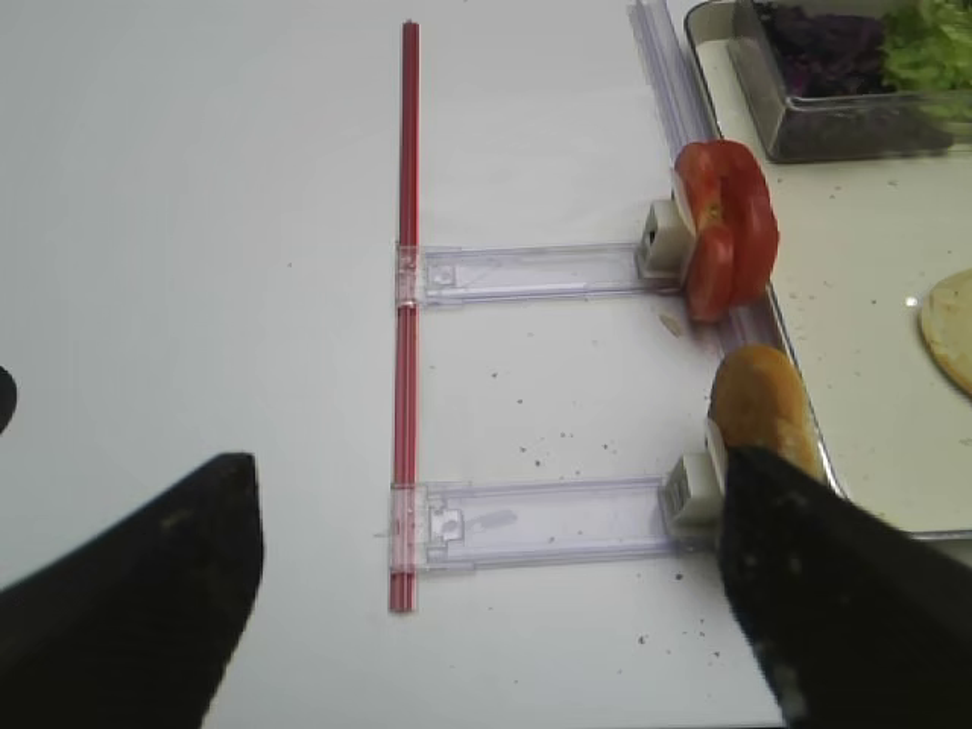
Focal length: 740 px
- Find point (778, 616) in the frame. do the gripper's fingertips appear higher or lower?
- higher
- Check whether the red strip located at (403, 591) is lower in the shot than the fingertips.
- yes
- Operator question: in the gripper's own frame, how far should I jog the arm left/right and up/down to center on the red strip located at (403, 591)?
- 35 millimetres to the left / 148 millimetres down
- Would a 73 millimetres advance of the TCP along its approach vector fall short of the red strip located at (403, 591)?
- yes
